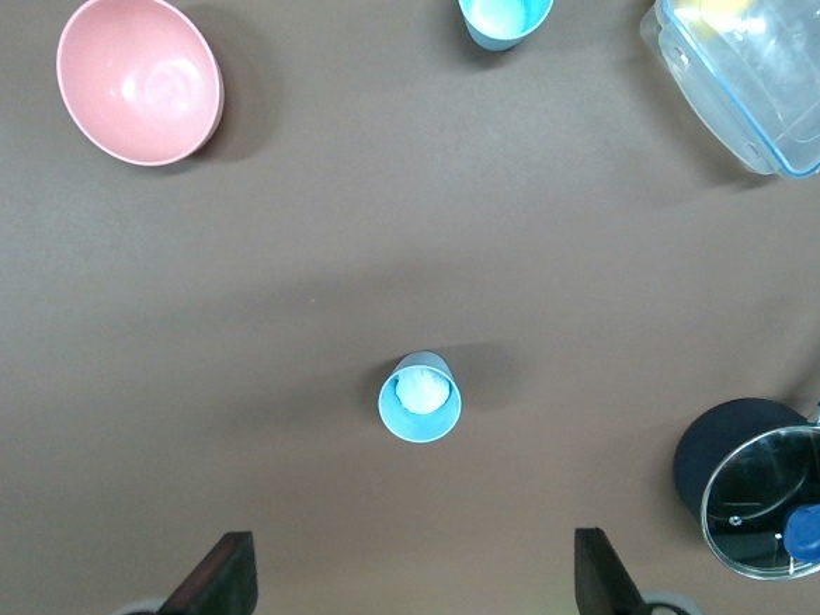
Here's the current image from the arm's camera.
the sky-blue cup seen at (410, 427) fingertip range: 37.9 centimetres
